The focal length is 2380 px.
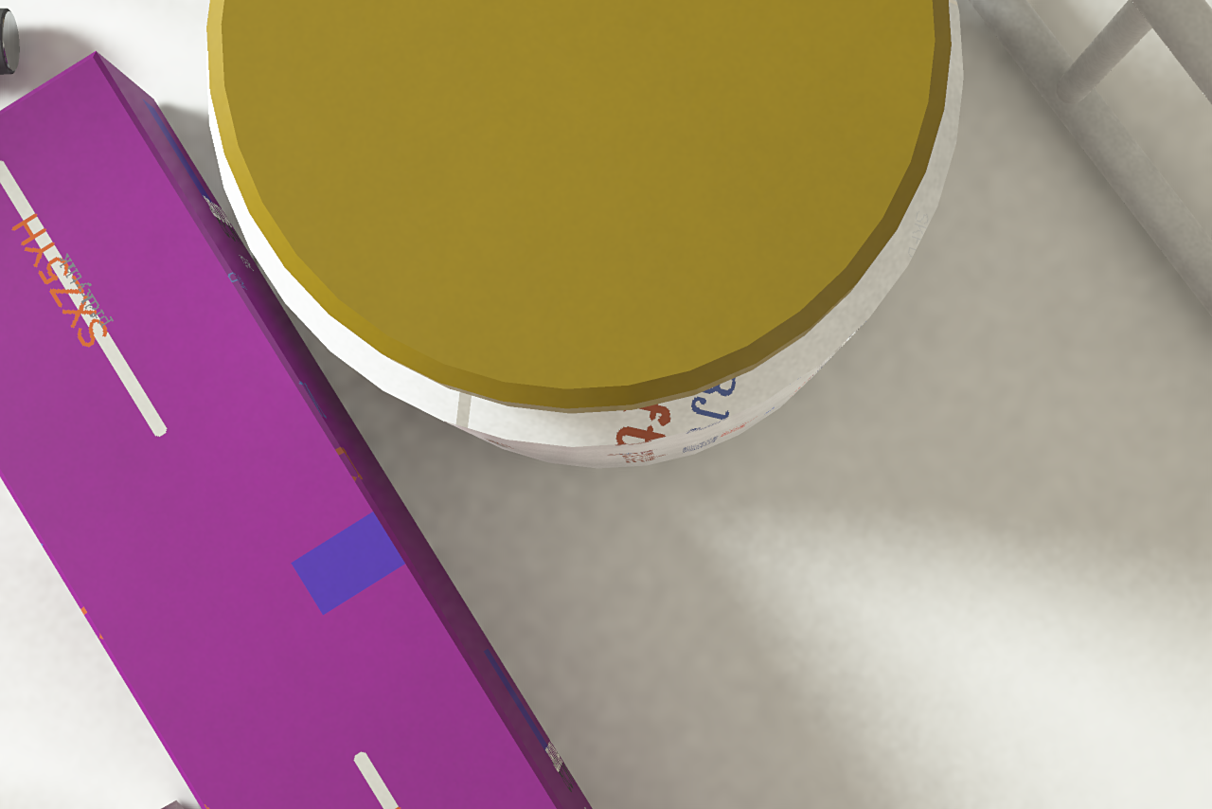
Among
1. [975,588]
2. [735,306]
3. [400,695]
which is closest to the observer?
[735,306]

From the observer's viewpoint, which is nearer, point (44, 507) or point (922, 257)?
point (44, 507)

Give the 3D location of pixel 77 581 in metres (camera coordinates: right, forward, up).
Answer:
(-0.076, 0.340, -0.025)

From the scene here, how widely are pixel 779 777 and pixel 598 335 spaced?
0.141 metres

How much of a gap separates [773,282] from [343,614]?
4.32 inches

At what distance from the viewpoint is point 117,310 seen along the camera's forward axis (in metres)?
0.342

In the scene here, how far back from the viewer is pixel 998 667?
1.236 feet

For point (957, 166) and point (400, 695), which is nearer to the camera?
point (400, 695)

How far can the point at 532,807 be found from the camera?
1.106ft

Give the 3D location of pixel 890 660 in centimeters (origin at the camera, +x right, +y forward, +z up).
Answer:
(4.5, 37.7, -4.1)

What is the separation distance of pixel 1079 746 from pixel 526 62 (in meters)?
0.171

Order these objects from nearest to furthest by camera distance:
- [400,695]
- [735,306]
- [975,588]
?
[735,306] < [400,695] < [975,588]

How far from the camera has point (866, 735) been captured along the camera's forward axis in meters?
0.377

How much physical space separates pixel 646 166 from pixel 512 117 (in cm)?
1.5

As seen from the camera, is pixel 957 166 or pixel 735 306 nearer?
pixel 735 306

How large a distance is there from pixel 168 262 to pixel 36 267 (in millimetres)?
19

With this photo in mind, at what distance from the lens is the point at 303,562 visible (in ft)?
1.115

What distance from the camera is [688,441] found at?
311 millimetres

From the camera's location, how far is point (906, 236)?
27.3cm

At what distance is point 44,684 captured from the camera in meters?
0.380

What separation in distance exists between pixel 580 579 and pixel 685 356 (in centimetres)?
12.9

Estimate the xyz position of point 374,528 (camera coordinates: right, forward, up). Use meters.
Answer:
(-0.033, 0.340, -0.018)

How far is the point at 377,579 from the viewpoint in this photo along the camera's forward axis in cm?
33.9
